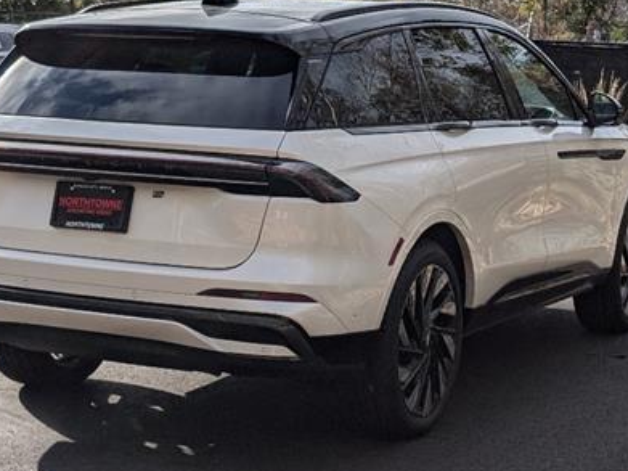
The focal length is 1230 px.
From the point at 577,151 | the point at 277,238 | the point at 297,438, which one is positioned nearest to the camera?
the point at 277,238

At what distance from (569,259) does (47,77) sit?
116 inches

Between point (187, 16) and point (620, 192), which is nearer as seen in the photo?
point (187, 16)

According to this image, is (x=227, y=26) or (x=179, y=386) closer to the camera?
(x=227, y=26)

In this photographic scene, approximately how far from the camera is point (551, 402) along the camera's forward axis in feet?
19.1

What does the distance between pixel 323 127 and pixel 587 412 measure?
2064 mm

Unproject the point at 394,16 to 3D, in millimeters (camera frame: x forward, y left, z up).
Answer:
(5343, -349, 949)

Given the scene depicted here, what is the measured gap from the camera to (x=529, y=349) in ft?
22.7

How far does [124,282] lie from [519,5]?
13721 millimetres

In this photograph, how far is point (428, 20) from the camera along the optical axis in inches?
222

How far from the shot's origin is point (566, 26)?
69.8 ft

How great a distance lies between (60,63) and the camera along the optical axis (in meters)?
4.82

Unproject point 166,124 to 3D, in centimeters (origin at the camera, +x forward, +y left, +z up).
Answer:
(441, 53, 40)

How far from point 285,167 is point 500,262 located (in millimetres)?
1693

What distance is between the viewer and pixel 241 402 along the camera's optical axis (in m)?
5.61

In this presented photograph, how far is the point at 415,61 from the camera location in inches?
212

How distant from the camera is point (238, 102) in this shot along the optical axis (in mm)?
4456

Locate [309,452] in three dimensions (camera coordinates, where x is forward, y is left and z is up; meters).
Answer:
(4.97, 0.02, -0.87)

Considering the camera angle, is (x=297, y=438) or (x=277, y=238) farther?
(x=297, y=438)

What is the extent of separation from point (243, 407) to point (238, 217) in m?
1.50

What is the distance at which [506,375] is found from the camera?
249 inches

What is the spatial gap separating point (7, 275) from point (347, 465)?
4.90 feet

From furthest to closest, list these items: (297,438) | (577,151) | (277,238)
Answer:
(577,151), (297,438), (277,238)
